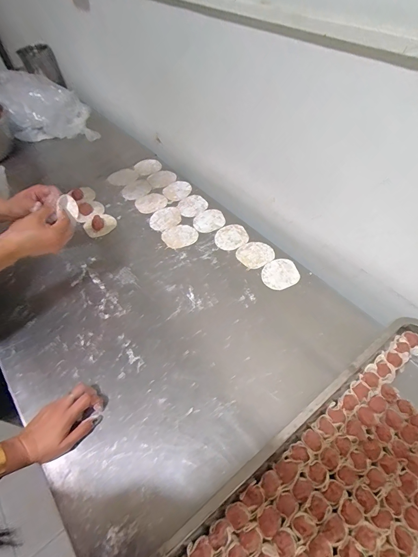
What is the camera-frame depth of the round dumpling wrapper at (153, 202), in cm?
87.5
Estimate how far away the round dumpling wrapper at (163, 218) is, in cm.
83.6
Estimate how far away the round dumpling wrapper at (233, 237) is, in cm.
78.1
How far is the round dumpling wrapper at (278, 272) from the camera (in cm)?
70.0
